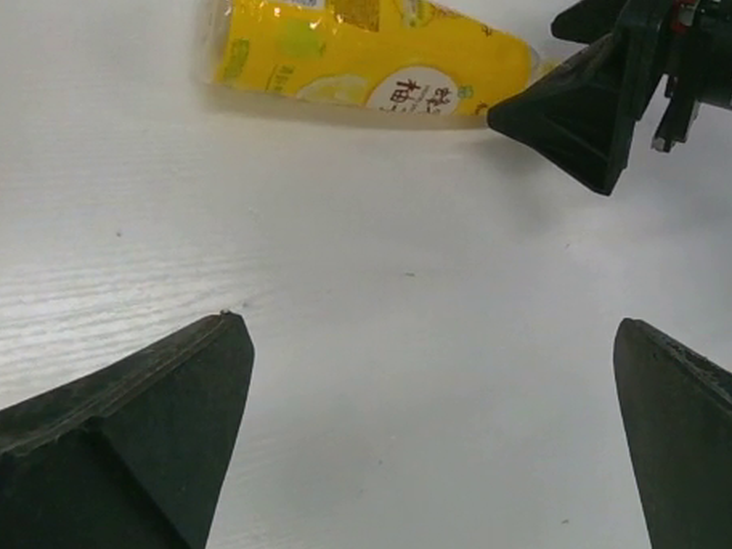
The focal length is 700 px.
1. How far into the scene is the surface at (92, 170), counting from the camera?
around 356 mm
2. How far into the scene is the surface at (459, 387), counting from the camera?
around 391 mm
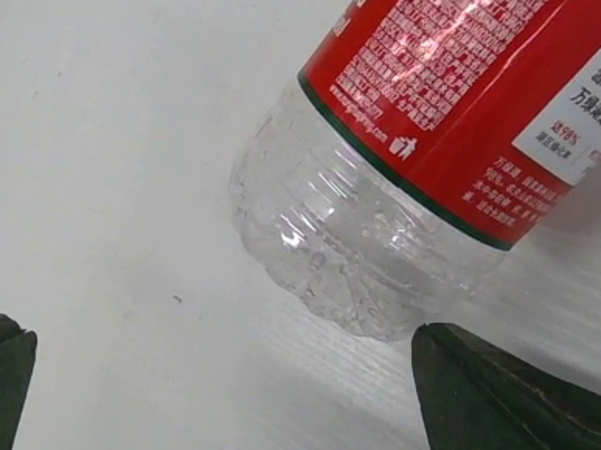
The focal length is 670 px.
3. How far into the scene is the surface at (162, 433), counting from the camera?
around 241 mm
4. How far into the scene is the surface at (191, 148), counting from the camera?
around 241 mm
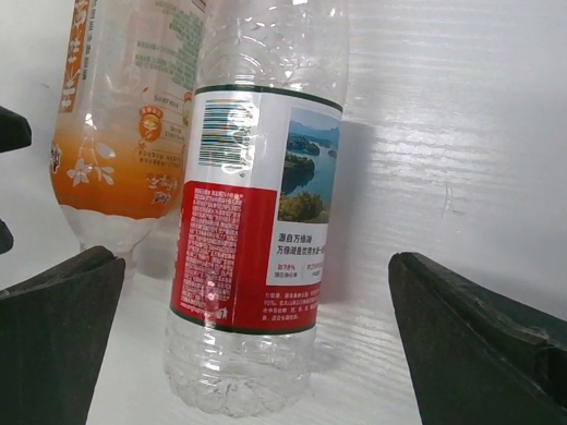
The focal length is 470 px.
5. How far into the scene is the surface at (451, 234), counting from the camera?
around 204 mm
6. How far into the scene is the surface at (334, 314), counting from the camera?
around 223 mm
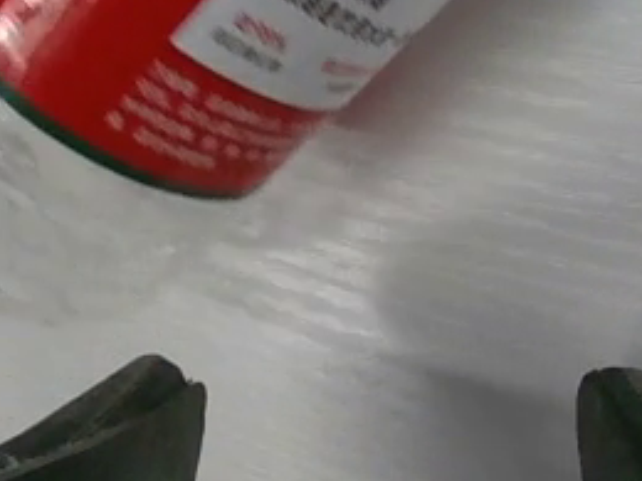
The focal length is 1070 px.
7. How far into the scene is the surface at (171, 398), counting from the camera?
around 137 mm
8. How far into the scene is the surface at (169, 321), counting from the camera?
around 199 mm
